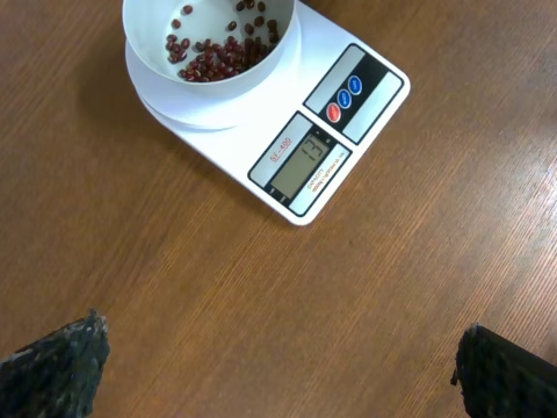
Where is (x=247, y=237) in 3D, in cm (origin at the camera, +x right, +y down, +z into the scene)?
(-2.5, 2.3, 31.2)

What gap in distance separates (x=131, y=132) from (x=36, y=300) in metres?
0.164

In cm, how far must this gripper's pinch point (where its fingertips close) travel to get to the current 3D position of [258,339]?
21.5

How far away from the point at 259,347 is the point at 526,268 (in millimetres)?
218

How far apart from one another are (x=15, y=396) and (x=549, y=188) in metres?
0.352

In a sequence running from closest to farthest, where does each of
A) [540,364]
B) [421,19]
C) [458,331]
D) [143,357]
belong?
1. [540,364]
2. [458,331]
3. [143,357]
4. [421,19]

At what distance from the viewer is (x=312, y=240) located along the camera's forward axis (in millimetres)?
306

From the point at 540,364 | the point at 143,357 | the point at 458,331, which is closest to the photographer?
the point at 540,364

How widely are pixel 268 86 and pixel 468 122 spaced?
0.169 m

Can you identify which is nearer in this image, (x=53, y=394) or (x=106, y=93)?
(x=53, y=394)

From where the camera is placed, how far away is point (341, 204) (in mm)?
309

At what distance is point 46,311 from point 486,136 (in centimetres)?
39.5

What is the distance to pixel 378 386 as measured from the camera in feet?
0.928

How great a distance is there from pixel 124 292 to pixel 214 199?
0.349 ft

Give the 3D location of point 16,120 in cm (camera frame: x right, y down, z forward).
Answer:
(-24.2, -8.2, 35.3)

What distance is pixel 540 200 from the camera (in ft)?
0.963

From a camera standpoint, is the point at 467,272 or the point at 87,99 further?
the point at 87,99

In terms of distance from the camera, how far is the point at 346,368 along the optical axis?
0.287 metres

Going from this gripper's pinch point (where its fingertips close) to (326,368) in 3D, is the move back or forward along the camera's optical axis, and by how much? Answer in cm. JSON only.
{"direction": "forward", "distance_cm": 19.4}

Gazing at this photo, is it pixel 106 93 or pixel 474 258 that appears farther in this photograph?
pixel 106 93

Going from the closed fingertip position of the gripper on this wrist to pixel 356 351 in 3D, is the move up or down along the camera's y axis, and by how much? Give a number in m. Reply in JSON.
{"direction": "down", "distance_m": 0.076}

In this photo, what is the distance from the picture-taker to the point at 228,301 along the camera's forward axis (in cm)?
30.5

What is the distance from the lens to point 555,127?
0.302 m

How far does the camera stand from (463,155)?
306mm

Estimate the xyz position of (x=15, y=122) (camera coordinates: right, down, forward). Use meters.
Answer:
(-0.243, -0.080, 0.353)

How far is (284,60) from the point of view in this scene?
293 millimetres

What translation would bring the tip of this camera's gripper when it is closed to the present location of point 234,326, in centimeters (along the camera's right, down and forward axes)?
(-3.6, 6.0, 20.6)
